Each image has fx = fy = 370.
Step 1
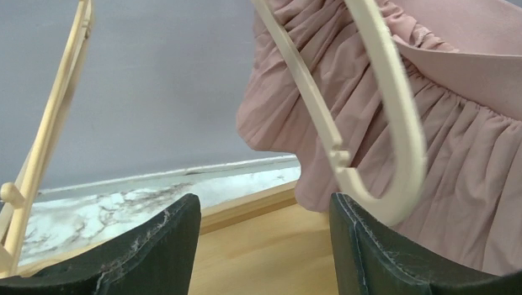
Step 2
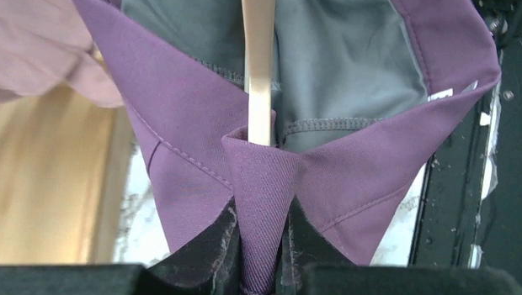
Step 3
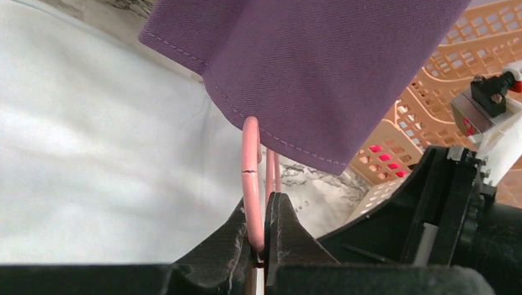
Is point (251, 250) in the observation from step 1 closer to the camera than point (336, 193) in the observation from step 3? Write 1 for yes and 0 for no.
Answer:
0
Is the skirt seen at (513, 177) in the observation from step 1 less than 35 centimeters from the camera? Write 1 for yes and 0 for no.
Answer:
1
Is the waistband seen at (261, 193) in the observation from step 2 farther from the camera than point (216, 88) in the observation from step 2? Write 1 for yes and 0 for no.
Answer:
0
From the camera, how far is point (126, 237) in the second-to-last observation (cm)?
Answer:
47 centimeters
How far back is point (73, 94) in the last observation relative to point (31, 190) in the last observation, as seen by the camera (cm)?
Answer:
3 centimeters
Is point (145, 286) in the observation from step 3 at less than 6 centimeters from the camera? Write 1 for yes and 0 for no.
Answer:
1
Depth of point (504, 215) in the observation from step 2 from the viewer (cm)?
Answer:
40 centimeters
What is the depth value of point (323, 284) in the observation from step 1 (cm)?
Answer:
55 centimeters
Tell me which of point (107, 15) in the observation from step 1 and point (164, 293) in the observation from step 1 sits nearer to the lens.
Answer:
point (164, 293) in the observation from step 1
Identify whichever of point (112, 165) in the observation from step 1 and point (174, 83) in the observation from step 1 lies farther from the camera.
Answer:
point (112, 165) in the observation from step 1
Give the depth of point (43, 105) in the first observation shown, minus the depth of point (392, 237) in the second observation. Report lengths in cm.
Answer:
18 centimeters
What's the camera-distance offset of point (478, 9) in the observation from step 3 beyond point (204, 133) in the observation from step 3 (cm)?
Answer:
26 centimeters
